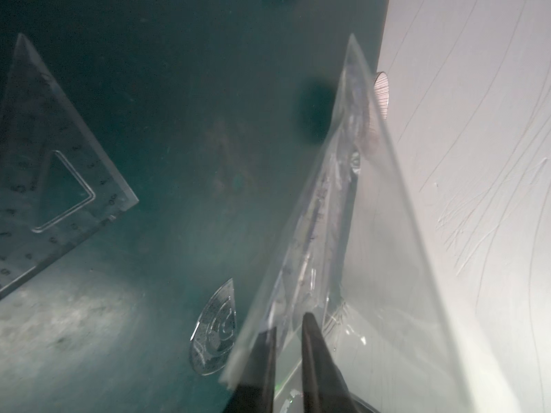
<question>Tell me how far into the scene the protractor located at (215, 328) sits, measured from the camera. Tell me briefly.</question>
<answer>Around 0.235 metres.</answer>
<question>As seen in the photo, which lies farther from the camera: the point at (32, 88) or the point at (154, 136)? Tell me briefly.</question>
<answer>The point at (154, 136) lies farther out.</answer>
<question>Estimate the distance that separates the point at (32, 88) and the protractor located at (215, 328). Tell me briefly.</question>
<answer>Approximately 0.212 metres.</answer>
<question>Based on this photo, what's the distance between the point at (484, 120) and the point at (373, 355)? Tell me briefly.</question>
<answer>Roughly 0.585 metres.</answer>
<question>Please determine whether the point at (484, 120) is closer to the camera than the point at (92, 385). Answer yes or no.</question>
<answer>no</answer>
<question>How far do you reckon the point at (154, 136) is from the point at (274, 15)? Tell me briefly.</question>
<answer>Looks like 0.154 metres.</answer>
